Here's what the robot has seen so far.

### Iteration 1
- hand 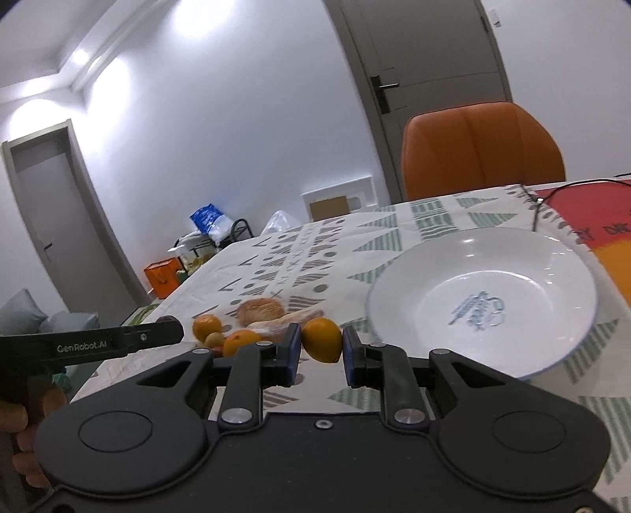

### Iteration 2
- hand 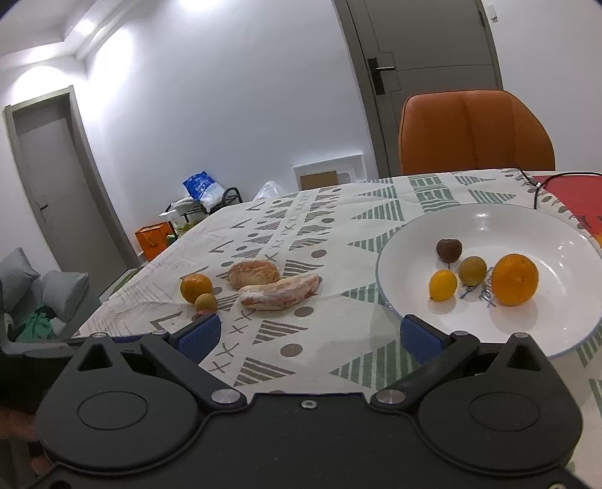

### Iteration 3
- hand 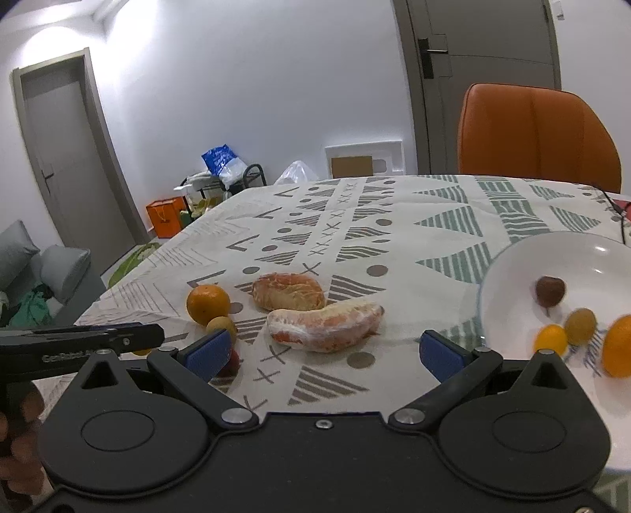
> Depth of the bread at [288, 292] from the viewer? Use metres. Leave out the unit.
0.241
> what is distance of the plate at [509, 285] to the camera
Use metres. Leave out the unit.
0.176
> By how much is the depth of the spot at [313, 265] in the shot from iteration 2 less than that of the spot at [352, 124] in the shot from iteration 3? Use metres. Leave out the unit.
1.218
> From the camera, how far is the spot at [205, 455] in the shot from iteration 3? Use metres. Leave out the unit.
0.043
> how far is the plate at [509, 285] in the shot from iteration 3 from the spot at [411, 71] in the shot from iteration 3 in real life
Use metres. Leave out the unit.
1.509
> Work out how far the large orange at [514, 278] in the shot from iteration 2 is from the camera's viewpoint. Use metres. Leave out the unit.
0.168
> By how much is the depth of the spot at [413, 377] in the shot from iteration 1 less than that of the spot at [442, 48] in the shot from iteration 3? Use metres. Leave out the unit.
1.052
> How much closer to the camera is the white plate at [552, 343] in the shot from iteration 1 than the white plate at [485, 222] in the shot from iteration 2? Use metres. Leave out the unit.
0.093
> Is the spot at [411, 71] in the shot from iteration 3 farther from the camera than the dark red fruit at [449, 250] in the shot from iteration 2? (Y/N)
Y
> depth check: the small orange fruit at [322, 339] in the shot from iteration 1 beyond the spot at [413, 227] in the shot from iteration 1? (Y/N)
N
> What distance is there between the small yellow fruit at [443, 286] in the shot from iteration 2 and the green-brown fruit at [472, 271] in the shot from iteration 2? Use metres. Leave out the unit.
0.031
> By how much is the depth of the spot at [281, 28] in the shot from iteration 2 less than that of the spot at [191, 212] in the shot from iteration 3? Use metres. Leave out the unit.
0.718
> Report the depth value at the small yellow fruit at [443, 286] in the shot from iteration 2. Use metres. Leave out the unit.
0.204
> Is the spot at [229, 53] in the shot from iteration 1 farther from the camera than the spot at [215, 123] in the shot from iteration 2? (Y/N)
N
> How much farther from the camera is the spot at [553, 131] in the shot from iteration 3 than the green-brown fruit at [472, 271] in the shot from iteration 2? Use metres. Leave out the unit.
0.302
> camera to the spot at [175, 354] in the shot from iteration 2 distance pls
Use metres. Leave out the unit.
0.072
